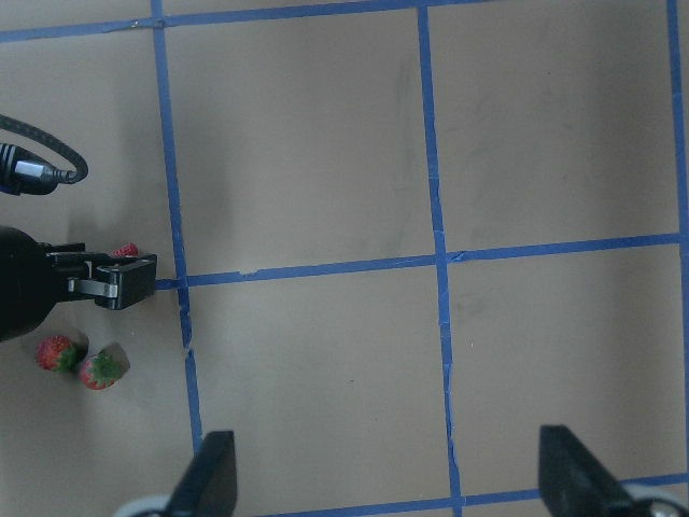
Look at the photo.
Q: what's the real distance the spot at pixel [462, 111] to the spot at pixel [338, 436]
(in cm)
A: About 33.0 cm apart.
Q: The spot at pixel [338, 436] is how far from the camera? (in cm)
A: Its depth is about 48.2 cm.
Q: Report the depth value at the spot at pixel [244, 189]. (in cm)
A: 46.3 cm, roughly.
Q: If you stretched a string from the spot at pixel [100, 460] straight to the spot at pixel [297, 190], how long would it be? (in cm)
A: About 31.9 cm.
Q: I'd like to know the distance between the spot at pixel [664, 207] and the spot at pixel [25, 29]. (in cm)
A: My estimate is 61.4 cm.
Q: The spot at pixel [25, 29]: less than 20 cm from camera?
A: Nope.
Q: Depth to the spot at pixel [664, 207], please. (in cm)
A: I'd estimate 47.6 cm.
